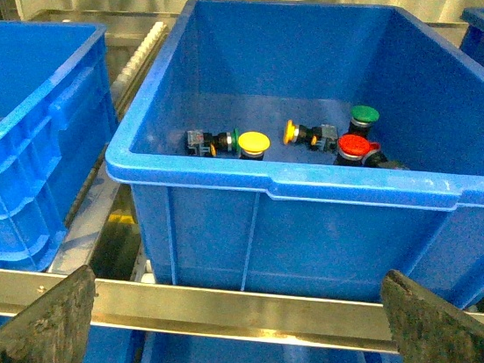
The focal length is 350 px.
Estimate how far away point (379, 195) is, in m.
0.22
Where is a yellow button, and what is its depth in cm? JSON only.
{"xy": [254, 142], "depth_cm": 48.6}
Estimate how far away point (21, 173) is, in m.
0.31
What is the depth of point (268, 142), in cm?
48.7
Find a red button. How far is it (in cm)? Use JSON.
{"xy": [354, 145], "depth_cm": 47.8}
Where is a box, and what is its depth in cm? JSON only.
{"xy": [292, 222], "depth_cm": 26.3}
